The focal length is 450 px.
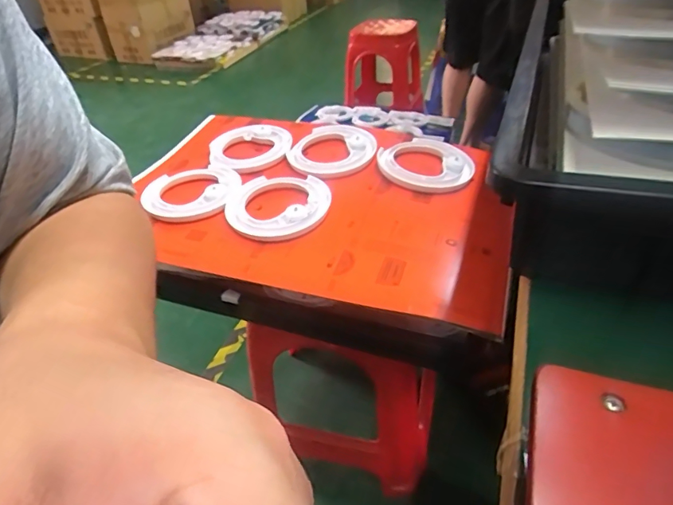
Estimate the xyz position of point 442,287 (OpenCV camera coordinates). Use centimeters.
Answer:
(11.1, 3.6, 47.2)

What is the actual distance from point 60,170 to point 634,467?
0.955ft

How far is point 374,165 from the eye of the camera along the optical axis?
2.113ft

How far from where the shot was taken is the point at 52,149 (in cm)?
23.7

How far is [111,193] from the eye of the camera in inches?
11.32

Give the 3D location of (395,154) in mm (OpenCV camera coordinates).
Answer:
(87, -145, 665)

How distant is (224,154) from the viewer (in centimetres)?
71.8

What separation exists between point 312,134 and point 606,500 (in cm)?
65.7

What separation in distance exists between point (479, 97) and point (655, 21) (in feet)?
5.340

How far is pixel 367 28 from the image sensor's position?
6.332 feet

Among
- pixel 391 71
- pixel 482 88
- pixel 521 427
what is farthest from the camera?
pixel 391 71

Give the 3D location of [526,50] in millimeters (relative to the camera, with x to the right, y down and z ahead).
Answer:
(166, -176, 395)

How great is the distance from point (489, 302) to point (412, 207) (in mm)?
176

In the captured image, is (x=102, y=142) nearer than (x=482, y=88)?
Yes

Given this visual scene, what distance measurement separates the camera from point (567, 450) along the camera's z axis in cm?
14.9

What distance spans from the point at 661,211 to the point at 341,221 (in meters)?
0.391

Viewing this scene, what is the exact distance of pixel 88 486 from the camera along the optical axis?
0.246 ft

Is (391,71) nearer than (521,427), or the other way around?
(521,427)

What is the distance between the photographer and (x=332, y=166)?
651 millimetres

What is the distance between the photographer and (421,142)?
0.671 m

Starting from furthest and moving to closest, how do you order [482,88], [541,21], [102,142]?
[482,88] → [541,21] → [102,142]

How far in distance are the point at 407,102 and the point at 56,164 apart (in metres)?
2.180

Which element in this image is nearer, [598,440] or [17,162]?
[598,440]
